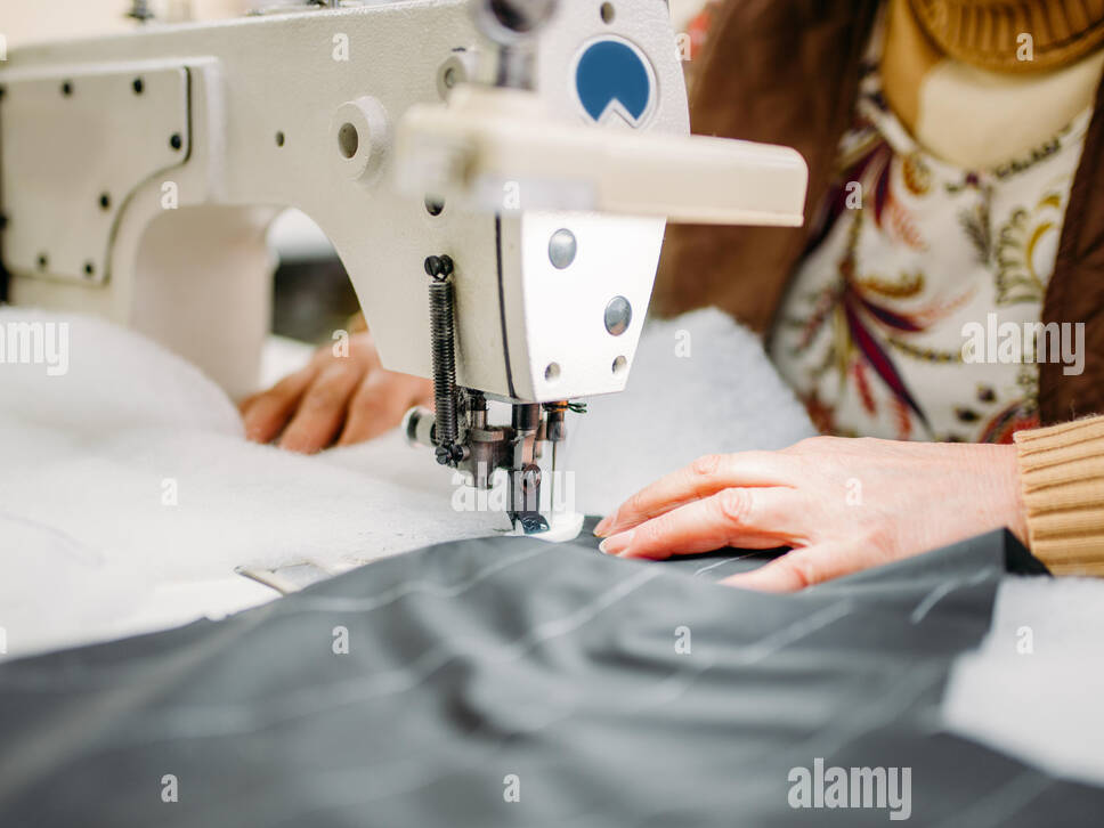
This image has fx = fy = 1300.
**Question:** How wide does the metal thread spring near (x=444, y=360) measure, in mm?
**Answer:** 9 mm

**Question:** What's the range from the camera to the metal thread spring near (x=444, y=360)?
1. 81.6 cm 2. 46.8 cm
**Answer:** 2

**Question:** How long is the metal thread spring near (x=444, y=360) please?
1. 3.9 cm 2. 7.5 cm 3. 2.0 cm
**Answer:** 2

